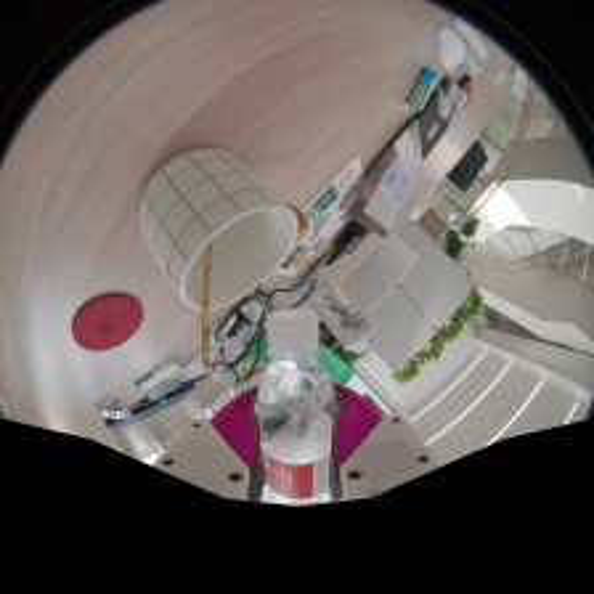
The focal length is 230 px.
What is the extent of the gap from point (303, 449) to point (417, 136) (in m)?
0.459

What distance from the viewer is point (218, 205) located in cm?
11.0

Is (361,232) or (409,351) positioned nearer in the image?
(361,232)

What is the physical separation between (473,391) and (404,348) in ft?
16.397

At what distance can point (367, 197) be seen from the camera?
0.342m

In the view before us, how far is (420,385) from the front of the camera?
5912mm

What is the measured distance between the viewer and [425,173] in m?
0.516

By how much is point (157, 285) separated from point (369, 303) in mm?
901

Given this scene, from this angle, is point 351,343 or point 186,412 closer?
point 351,343

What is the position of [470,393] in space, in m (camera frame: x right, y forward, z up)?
(5.097, 4.899, -2.904)

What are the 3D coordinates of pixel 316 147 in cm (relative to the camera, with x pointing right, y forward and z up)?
(2.0, 20.9, 15.8)

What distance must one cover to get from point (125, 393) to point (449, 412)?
759.8 cm

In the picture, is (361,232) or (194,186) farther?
(361,232)

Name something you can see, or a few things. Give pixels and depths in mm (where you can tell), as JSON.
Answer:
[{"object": "pale table", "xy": [120, 160]}, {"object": "clear plastic water bottle", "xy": [293, 412]}, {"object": "white ribbed cup", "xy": [208, 213], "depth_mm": 108}]

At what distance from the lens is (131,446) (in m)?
0.607

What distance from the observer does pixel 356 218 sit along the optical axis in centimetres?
35.9

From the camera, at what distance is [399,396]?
239.59 inches

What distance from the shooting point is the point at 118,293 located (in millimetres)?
171
